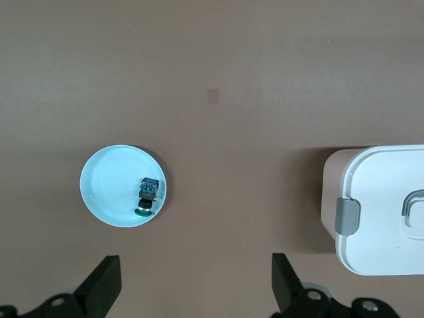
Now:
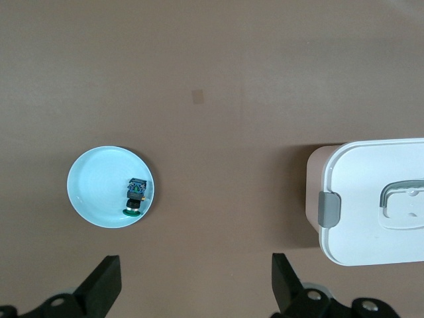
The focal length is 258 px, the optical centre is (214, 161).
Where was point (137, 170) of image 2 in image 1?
[150, 170]
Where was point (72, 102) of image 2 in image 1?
[86, 100]
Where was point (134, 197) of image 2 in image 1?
[146, 197]
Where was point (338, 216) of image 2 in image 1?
[357, 223]
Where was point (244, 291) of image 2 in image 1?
[255, 295]
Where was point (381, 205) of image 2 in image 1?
[403, 214]
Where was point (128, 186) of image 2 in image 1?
[141, 186]
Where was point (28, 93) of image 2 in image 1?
[44, 90]
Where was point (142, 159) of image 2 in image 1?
[154, 158]
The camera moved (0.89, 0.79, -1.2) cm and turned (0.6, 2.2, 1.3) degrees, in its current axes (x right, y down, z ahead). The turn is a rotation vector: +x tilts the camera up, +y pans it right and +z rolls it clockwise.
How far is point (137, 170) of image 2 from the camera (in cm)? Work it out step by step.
Match in image 1: (150, 170)
Lens distortion: small
With the camera's turn undone = (150, 170) rotated by (-0.6, -2.2, -1.3) degrees = (140, 174)
Shift in y = 174 - 170 = 4 px, too small to triangulate
Depth by eye ≈ 56.4 cm
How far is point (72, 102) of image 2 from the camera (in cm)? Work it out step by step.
Match in image 1: (86, 100)
Lens distortion: small
With the camera's turn undone = (86, 100) rotated by (-0.6, -2.2, -1.3) degrees = (72, 105)
Shift in y = 105 - 102 = 3 px, too small to triangulate
Depth by eye ≈ 53.4 cm
